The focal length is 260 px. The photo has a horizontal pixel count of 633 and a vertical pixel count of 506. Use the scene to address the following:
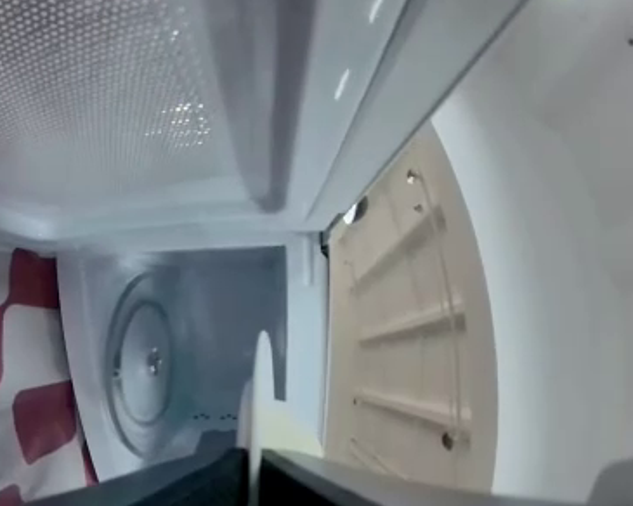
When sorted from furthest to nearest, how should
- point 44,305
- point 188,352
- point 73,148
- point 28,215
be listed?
1. point 188,352
2. point 44,305
3. point 28,215
4. point 73,148

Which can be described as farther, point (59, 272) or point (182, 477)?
point (59, 272)

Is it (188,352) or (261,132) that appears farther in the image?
(188,352)

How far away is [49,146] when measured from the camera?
68mm

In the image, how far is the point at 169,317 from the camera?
36.1cm

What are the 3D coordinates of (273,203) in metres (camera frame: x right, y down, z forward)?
(-0.023, -0.028, 0.148)

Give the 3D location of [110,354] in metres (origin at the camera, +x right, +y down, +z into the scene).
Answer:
(-0.202, 0.093, 0.191)

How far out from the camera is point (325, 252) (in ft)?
0.698

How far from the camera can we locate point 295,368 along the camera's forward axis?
199 millimetres

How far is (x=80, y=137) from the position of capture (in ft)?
0.236

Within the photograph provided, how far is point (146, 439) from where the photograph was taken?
0.222 m

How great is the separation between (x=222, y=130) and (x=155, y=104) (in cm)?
2.6

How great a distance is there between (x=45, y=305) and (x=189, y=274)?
27.6 cm

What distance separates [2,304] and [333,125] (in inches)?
9.93

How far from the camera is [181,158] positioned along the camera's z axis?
105mm

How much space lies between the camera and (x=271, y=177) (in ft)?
0.408

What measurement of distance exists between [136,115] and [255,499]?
153mm

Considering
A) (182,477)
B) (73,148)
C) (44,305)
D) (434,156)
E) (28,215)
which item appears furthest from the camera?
(434,156)

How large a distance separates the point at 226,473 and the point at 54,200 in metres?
0.166

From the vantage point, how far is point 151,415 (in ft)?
0.814

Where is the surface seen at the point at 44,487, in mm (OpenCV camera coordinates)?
(-228, 196, 84)

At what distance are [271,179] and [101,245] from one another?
0.152 m

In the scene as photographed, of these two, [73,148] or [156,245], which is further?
[156,245]
